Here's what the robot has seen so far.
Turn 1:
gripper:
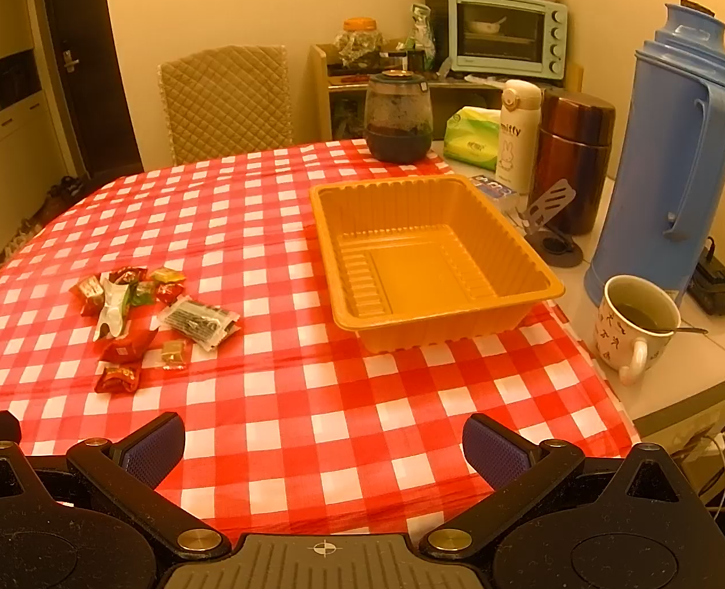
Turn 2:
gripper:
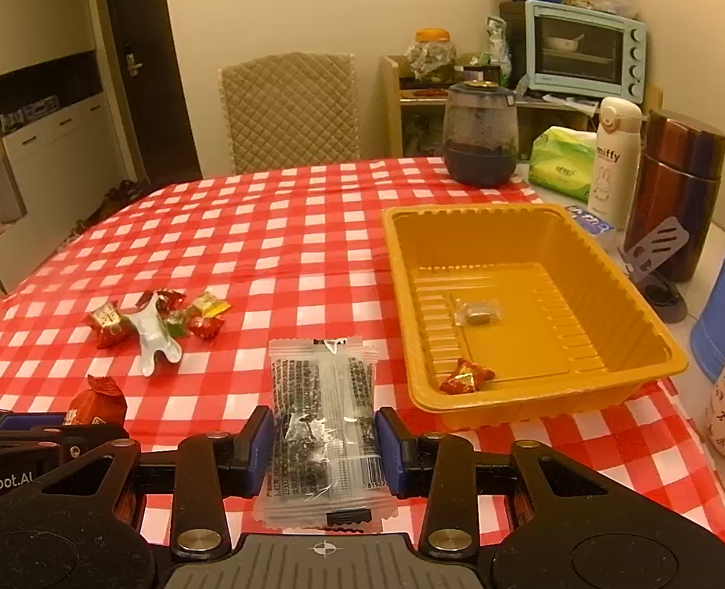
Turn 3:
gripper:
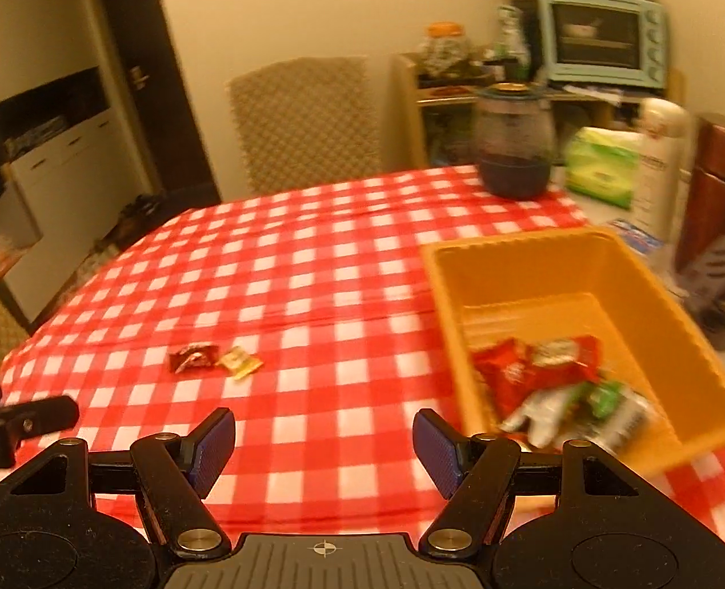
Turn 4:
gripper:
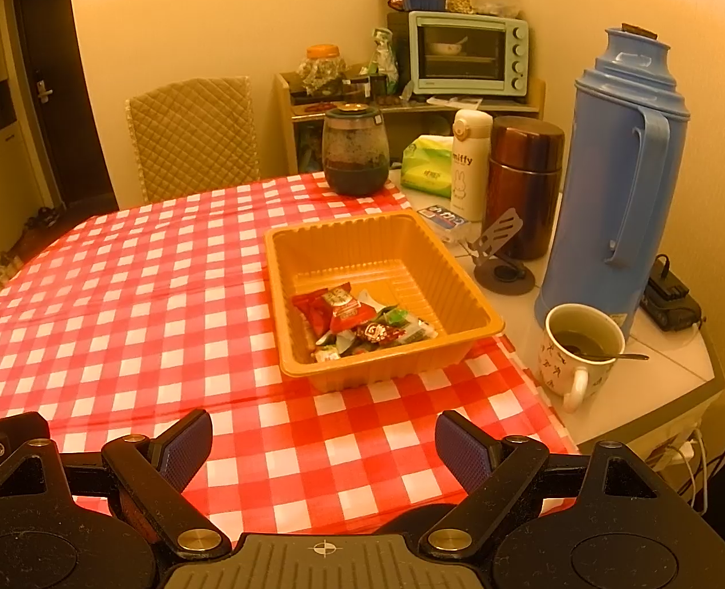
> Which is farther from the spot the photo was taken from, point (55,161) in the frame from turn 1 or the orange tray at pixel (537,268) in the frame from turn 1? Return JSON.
{"value": "point (55,161) in the frame from turn 1"}
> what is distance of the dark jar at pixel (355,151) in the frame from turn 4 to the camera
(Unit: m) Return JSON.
{"value_m": 0.745}
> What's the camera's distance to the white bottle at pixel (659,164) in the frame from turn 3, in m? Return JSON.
{"value_m": 0.425}
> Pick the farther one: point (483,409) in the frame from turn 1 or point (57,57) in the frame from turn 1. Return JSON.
{"value": "point (57,57) in the frame from turn 1"}
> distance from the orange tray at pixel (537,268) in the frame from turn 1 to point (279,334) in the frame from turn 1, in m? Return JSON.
{"value_m": 0.266}
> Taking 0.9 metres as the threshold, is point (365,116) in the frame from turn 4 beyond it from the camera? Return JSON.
{"value": false}
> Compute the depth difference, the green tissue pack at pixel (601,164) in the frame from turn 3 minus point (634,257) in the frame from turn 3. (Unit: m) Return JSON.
{"value_m": 0.212}
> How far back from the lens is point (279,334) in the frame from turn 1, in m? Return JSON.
{"value_m": 0.422}
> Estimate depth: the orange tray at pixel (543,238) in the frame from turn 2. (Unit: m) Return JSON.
{"value_m": 0.461}
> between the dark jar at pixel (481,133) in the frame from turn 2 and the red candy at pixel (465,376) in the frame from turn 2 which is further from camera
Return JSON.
{"value": "dark jar"}
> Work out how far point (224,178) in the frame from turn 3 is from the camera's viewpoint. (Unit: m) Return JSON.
{"value_m": 1.532}
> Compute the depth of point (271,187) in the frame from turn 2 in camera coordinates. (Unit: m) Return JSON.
{"value_m": 0.722}
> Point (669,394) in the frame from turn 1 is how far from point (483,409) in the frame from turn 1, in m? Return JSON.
{"value_m": 0.213}
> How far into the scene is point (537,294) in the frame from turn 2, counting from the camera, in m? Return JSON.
{"value_m": 0.429}
